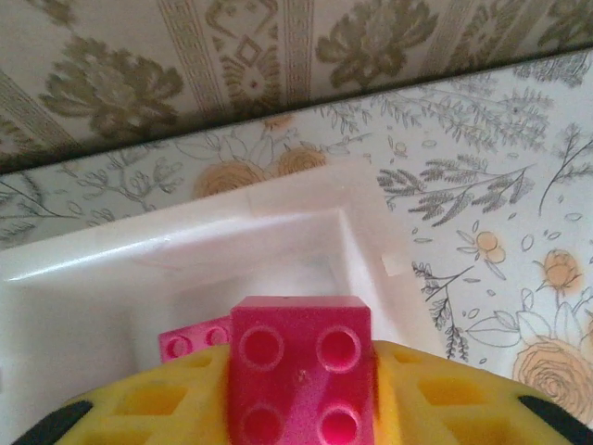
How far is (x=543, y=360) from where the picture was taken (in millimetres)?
169

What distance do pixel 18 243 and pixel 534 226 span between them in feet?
0.882

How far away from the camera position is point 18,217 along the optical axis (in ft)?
0.616

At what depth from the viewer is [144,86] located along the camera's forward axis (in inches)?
7.28

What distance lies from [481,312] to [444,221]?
0.049 m

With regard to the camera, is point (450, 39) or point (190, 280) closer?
point (190, 280)

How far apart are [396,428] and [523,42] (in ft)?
0.848

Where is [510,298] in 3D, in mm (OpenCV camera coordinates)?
(105, 38, 178)

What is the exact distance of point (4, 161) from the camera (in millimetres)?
208

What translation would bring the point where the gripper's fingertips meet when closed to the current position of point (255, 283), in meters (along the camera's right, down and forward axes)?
(-0.022, -0.006, 0.081)

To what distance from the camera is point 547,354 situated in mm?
170

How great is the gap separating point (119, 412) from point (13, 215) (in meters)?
0.178

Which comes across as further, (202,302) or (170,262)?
(202,302)

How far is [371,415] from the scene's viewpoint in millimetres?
77

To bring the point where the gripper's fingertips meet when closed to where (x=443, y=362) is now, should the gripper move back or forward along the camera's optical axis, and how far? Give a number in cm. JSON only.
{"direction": "back", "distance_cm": 1.7}

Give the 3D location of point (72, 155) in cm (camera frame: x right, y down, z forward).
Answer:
(-13.8, -4.1, 21.9)

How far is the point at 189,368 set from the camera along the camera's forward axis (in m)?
0.076

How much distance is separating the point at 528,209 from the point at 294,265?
130 mm

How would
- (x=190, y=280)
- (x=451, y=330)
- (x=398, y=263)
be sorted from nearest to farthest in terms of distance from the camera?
(x=398, y=263), (x=190, y=280), (x=451, y=330)

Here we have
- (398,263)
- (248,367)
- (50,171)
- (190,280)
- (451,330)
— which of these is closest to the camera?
(248,367)

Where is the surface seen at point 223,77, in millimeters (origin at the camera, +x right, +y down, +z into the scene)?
(-41, -78, 194)

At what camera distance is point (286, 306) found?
0.080 meters

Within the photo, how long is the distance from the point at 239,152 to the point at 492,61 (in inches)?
7.16

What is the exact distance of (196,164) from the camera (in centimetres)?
19.9

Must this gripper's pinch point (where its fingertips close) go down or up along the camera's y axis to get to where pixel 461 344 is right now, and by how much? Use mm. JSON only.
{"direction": "down", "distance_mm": 22}

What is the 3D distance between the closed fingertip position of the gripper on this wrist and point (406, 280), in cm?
3.6

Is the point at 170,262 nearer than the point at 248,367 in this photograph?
No
